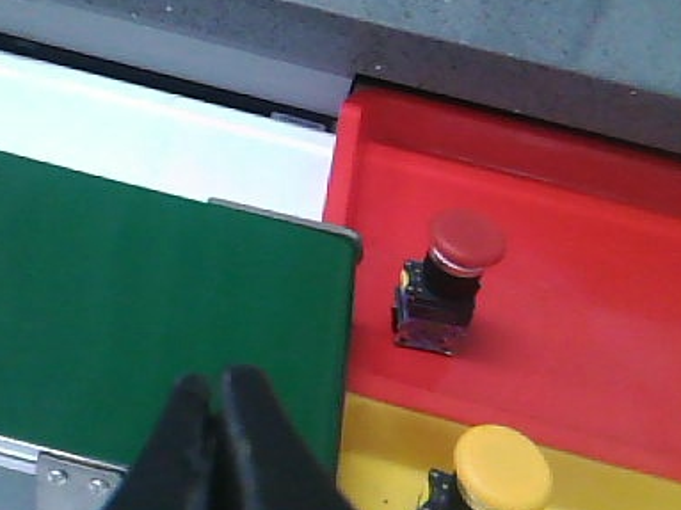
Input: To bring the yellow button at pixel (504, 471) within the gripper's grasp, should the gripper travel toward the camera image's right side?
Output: Yes
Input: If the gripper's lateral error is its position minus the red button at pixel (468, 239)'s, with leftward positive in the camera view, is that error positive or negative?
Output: Positive
